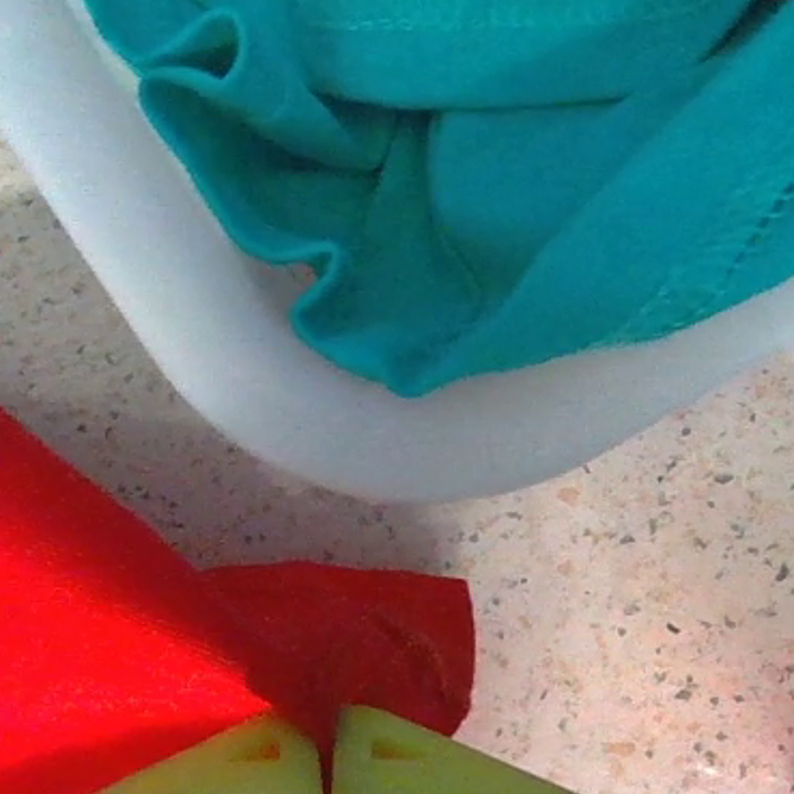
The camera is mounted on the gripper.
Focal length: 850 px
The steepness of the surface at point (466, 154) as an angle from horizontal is 21°.
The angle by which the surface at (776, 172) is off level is 24°.
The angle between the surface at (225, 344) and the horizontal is 12°.
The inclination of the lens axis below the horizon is 85°.
